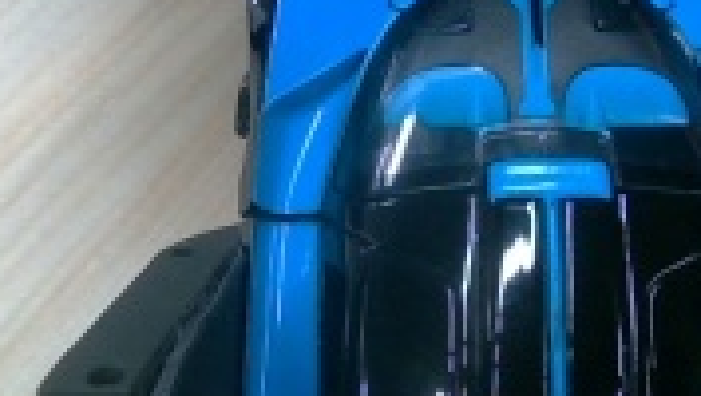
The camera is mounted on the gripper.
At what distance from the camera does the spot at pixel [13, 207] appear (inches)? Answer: around 7.2 inches
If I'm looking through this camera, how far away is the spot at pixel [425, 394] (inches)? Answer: around 2.9 inches
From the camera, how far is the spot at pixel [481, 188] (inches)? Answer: around 3.0 inches
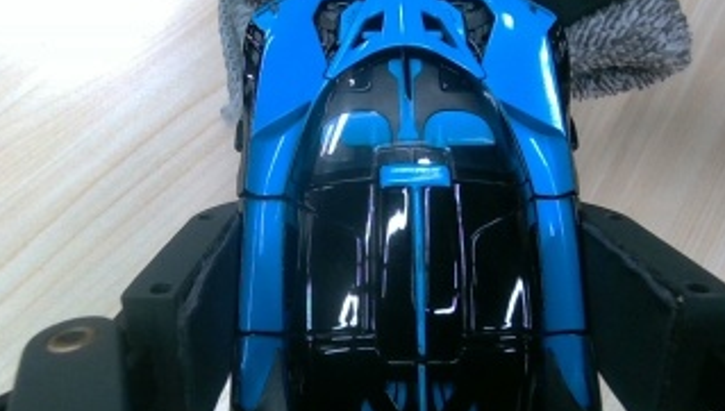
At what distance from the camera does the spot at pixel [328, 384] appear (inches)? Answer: around 3.1 inches
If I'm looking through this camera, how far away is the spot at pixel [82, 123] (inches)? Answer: around 8.6 inches
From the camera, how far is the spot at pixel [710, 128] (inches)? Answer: around 9.7 inches
